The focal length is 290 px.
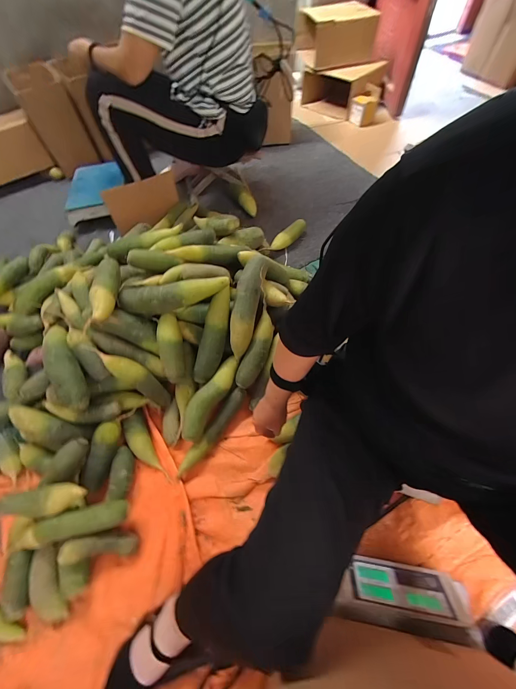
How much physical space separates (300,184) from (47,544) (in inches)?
60.27

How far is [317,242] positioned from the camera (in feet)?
3.709

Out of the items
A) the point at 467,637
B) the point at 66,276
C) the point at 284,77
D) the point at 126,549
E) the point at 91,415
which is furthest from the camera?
the point at 284,77

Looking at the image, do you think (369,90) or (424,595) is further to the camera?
(369,90)

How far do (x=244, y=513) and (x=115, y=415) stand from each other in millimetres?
391

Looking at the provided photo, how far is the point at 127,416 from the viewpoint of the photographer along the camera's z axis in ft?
2.409

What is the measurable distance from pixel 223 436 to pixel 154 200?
0.948 meters

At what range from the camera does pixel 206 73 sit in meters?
0.867

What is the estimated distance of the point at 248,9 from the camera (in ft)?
2.687

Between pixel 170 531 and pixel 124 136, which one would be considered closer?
pixel 170 531

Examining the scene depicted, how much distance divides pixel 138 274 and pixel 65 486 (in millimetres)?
566

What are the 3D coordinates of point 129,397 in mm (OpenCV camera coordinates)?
(-338, 139, 752)

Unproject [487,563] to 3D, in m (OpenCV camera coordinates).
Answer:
(0.491, 0.468, 0.612)

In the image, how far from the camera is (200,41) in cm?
79.9

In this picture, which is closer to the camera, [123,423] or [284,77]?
[123,423]

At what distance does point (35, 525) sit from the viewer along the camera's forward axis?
606 millimetres

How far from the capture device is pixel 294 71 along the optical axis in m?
1.669

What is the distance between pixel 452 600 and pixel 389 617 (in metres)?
0.148

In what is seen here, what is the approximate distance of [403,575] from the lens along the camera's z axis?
22.70 inches

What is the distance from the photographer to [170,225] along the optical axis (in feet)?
3.649

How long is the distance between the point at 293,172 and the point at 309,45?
0.799m

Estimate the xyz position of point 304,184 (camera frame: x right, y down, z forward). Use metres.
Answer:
(0.221, -0.750, 1.344)

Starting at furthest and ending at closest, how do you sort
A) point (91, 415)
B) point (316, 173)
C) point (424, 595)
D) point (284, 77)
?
1. point (316, 173)
2. point (284, 77)
3. point (91, 415)
4. point (424, 595)
